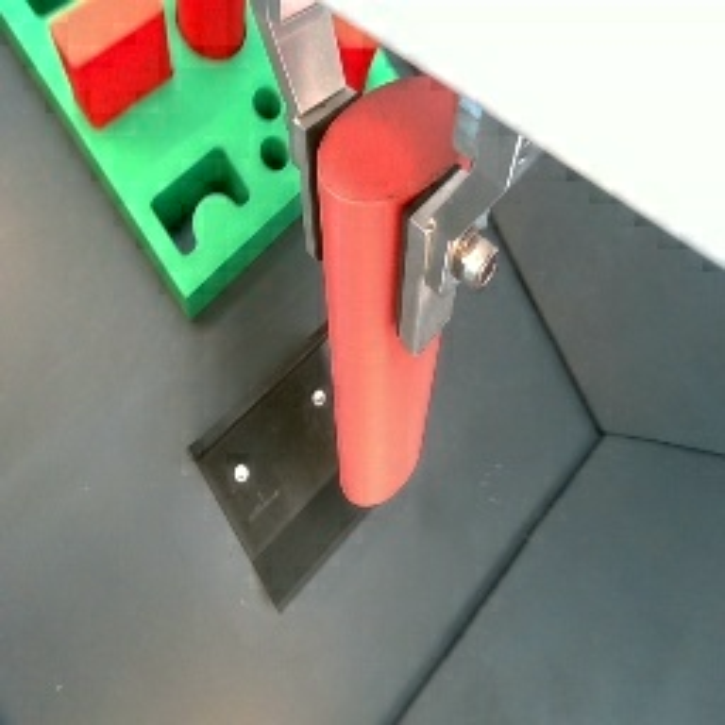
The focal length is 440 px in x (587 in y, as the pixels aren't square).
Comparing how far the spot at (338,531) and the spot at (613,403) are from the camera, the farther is the spot at (613,403).
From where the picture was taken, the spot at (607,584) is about 37 cm away.
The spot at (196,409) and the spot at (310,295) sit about 12 cm from each other.
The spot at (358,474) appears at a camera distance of 21 cm.
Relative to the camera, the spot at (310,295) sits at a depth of 38 cm.
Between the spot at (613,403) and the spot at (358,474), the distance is 34 cm.
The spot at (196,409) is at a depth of 34 cm.
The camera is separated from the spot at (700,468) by 40 cm.
